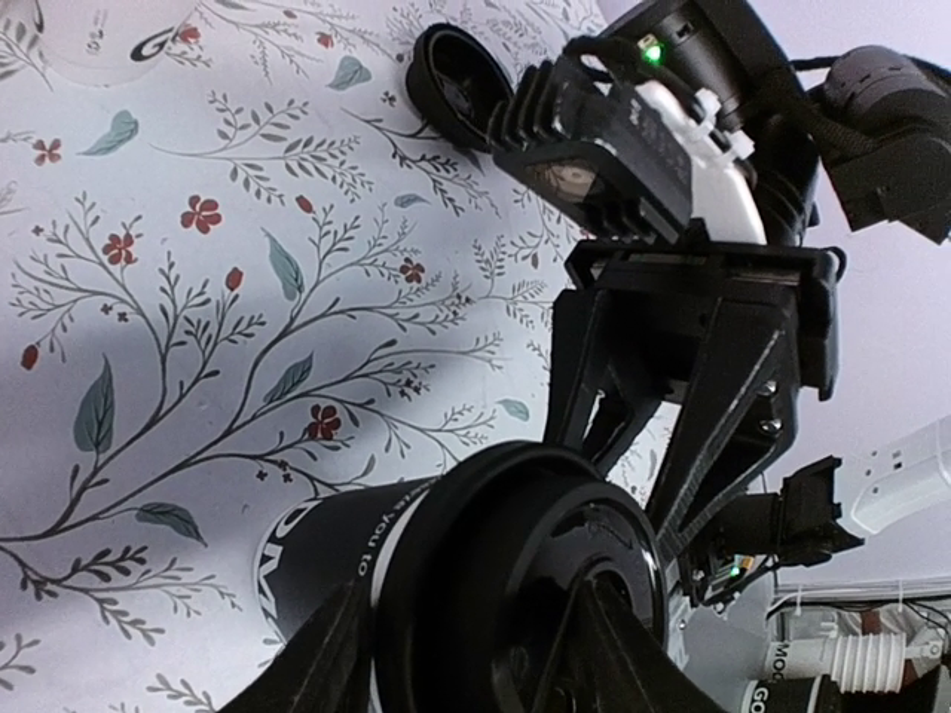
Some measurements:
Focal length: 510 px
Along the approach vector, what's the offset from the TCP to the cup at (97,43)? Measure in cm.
9.0 cm
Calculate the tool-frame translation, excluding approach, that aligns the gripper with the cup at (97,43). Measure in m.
left: 0.130 m, up: 0.131 m
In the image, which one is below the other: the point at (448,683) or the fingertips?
the point at (448,683)
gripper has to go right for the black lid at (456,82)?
no
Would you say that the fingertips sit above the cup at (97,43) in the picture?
no
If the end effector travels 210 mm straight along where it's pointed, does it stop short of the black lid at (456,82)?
yes
